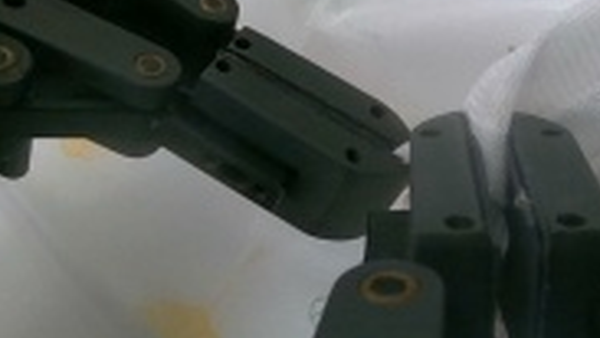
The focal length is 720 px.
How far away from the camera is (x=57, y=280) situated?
30.5cm

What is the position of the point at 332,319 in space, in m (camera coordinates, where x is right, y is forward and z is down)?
(0.003, 0.067, 0.014)

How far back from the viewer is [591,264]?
0.07 metres

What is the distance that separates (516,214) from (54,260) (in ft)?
0.85

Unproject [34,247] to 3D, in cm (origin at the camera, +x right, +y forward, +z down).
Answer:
(-10.9, 32.5, 3.3)

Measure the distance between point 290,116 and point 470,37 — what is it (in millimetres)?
98

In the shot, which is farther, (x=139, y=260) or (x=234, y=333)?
(x=139, y=260)

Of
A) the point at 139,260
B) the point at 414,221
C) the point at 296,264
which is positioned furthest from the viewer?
the point at 139,260

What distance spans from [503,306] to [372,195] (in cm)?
4.6

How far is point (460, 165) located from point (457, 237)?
1.7 centimetres

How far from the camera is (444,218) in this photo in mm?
79

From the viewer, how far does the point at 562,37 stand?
0.383 ft

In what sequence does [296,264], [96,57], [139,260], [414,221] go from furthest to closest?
[139,260]
[296,264]
[96,57]
[414,221]

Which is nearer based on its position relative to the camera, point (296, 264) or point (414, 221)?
point (414, 221)

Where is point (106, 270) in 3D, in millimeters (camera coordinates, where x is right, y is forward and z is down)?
(-71, 287, 38)

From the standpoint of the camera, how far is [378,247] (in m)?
0.09

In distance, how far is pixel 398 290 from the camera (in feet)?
0.24

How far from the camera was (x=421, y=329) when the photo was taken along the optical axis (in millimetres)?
63

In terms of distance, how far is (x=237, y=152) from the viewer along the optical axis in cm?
13.5

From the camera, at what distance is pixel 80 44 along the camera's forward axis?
0.409ft

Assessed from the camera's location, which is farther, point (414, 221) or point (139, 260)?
point (139, 260)

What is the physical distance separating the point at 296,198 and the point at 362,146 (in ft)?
0.05
